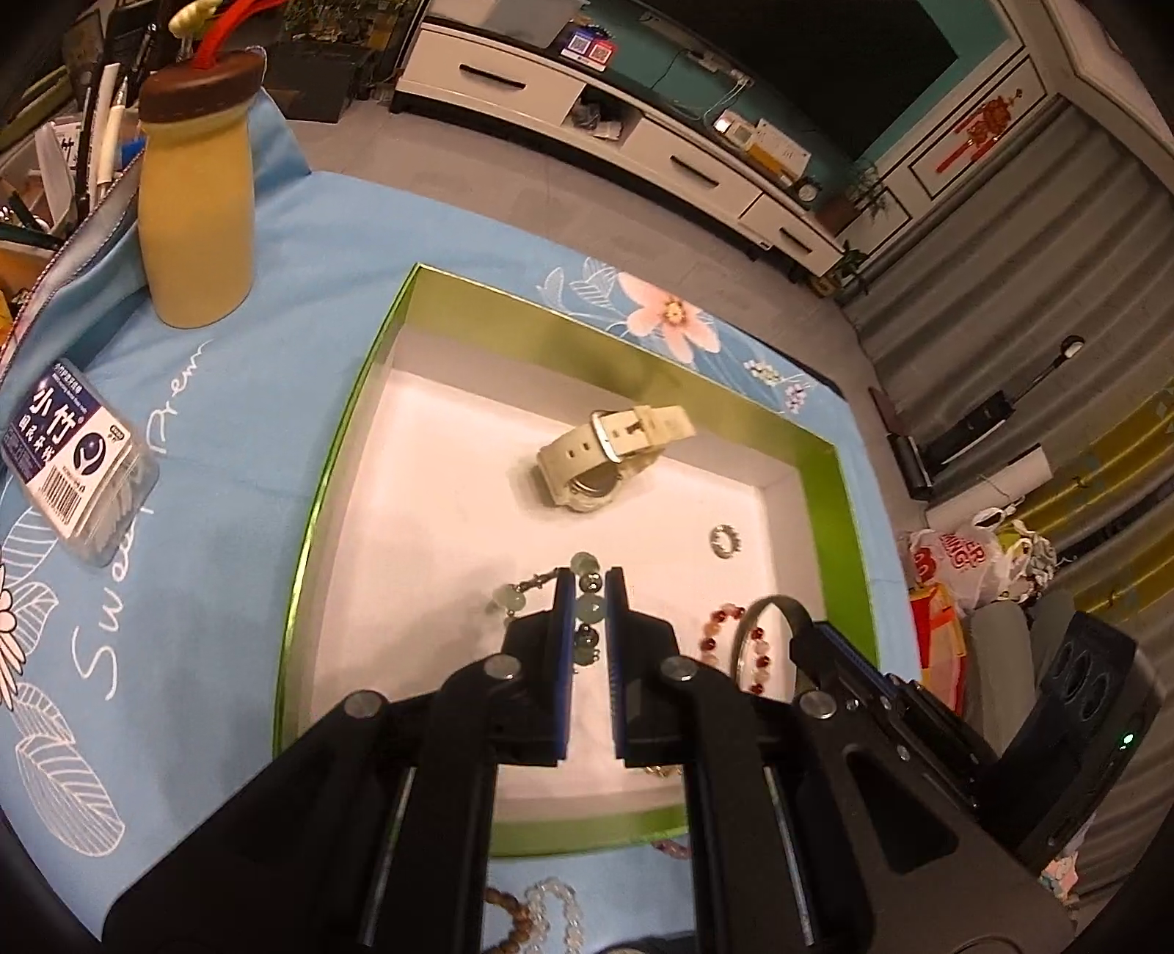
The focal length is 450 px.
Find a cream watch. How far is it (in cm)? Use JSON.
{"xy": [602, 456], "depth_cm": 19.1}
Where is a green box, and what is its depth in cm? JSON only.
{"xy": [331, 470], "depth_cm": 11.3}
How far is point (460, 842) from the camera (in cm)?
4.1
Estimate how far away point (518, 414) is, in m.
0.24
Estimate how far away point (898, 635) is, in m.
0.35
